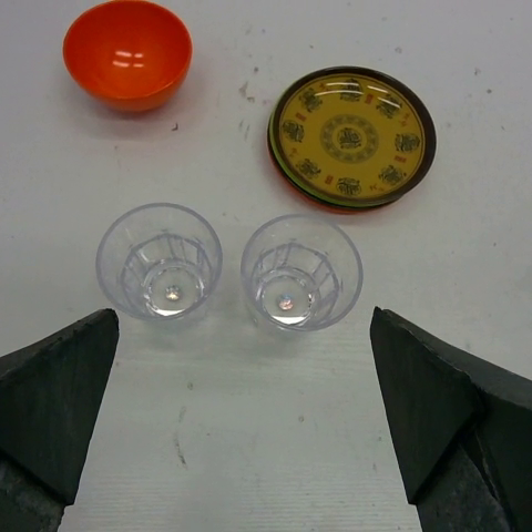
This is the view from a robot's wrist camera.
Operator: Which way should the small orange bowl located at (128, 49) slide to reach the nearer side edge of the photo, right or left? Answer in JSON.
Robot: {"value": "left"}
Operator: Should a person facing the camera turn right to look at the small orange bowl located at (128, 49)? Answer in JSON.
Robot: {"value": "yes"}
